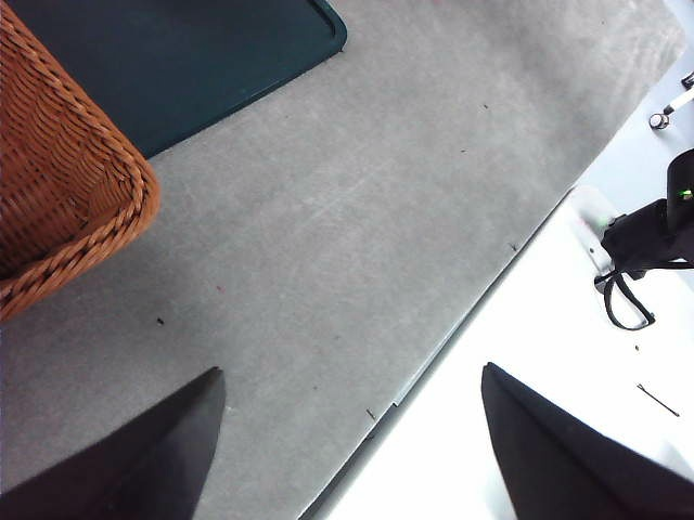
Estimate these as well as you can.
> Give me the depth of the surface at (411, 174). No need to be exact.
45 cm
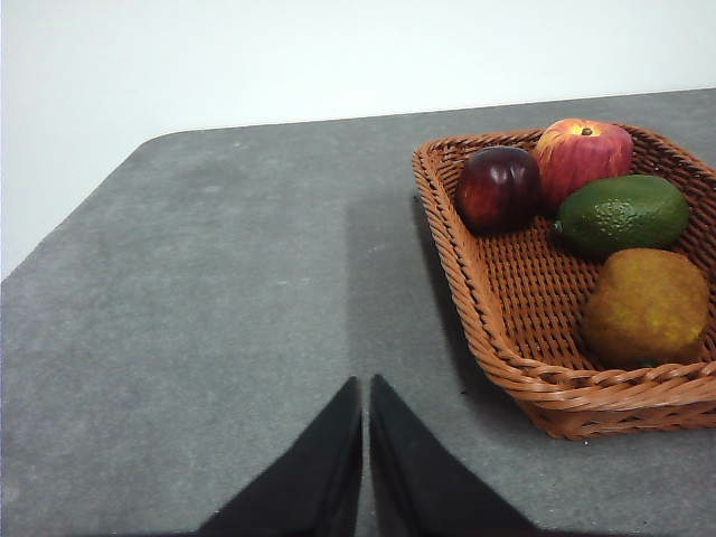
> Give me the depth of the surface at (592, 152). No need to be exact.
35 cm
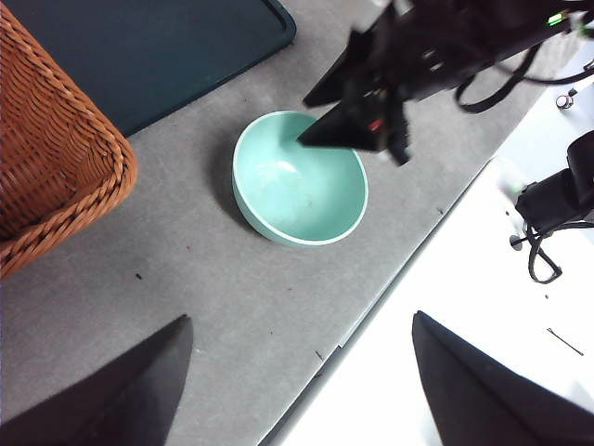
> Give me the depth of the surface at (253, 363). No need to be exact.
33 cm
